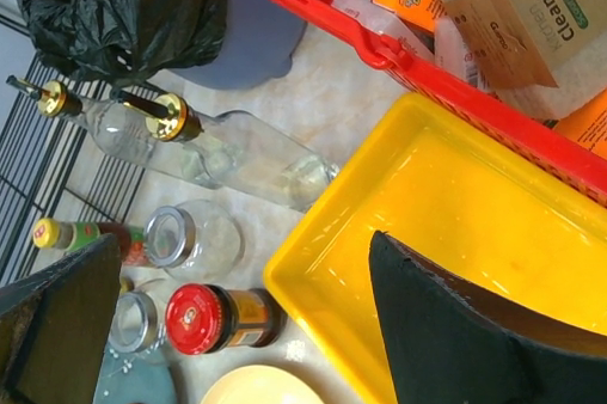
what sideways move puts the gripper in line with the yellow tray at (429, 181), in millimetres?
Right 181 mm.
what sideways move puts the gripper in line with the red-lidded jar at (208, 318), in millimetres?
Left 42 mm.
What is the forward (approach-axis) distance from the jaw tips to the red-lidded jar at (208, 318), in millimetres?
Roughly 99 mm.
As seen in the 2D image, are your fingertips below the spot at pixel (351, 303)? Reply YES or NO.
NO.
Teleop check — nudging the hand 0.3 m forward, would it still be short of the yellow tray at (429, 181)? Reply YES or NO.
NO.
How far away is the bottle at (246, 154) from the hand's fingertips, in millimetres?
Roughly 248 mm.
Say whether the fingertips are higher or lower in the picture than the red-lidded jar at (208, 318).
Higher.
